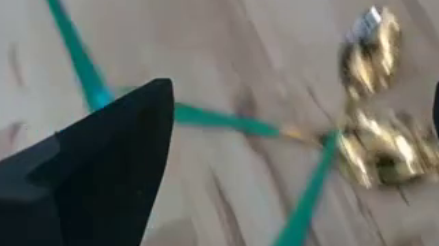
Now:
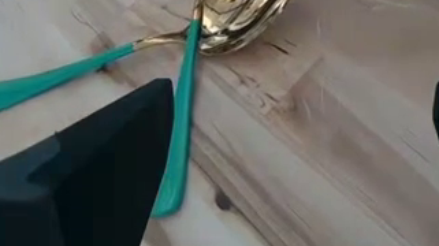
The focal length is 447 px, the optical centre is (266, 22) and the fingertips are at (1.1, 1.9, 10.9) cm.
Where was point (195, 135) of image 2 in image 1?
[309, 237]
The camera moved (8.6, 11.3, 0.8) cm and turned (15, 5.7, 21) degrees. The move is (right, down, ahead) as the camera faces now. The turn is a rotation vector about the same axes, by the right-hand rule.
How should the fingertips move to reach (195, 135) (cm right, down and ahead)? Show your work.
Match in image 1: (309, 237)
Lens distortion: small
Without the rotation = (309, 237) rotated by (-15, -5.7, -21) degrees = (378, 370)
Shift in y = 370 - 135 = 235 px
Pixels from centre = 370 - 22 = 348 px
Depth = (focal length × move down - pixels from centre × move ahead) / shift = (447 × 11.3 - 348 × 0.8) / 235 = (5051.1 - 278.4) / 235 = 4772.7 / 235 = 20.3 cm
Right of the camera = (x - centre x) × depth / focal length = (195 - 266) × 20.3 / 447 = -3.2 cm
Down from the camera = (y - centre y) × depth / focal length = (135 - 22) × 20.3 / 447 = 5.1 cm
Offset = (right, down, depth) - fingertips = (-3.2, 5.1, 20.3) - (1.1, 1.9, 10.9) = (-4.3, 3.2, 9.4) cm
Between the fingers? no
